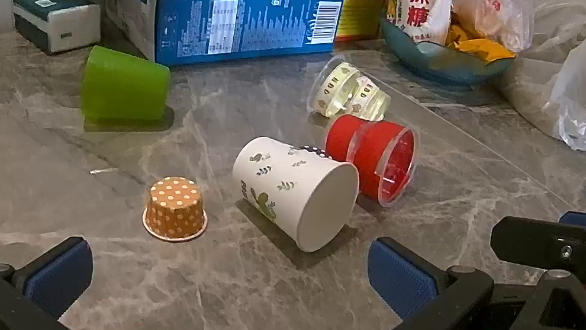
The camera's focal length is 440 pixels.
**A scanner reads this picture one horizontal line at a time, beginning with the top line. Which of the small orange dotted cup at pixel (174, 209) or the green cup at pixel (124, 92) does it reach first?**
The green cup

**If the robot collected items in top-down order as shown in the photo, which of the small orange dotted cup at pixel (174, 209) or the green cup at pixel (124, 92) would be collected later?**
The small orange dotted cup

**Which half of the photo could you skip when looking for the green cup at pixel (124, 92), right or left?**
Right

**The small orange dotted cup at pixel (174, 209) sits toward which compass direction, west or east, if this photo was taken with the camera level and looking north?**
West

